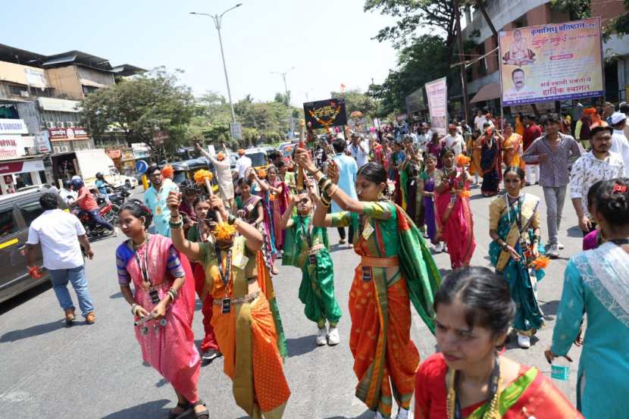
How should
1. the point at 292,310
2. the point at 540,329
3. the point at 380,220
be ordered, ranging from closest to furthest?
the point at 380,220 < the point at 540,329 < the point at 292,310

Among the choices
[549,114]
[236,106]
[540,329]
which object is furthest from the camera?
[236,106]

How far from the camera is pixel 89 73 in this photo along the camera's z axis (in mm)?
51094

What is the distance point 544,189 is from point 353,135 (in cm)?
720

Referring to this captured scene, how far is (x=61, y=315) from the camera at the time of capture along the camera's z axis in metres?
7.05

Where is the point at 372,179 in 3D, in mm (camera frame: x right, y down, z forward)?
(395, -201, 3254)

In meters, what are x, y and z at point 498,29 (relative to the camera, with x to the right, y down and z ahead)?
(10.82, -10.62, 28.14)

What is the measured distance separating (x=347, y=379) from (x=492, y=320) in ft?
8.92

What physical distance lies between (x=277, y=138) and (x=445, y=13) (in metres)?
47.9

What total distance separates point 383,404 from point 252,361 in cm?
93

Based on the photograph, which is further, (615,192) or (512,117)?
(512,117)

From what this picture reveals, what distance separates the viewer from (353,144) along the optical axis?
533 inches

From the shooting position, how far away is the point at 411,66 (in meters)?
34.5

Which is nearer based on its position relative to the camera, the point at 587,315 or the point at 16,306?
the point at 587,315

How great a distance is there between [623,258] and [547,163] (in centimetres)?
510

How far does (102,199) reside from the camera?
1552 cm

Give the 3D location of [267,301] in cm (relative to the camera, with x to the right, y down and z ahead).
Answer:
(-34, 66, 340)

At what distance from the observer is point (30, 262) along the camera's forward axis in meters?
6.28

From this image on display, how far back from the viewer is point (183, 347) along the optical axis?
138 inches

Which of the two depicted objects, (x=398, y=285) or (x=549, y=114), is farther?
(x=549, y=114)

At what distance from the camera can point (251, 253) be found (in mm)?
3338

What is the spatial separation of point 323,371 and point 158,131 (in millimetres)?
35282

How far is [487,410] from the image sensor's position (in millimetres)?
1546
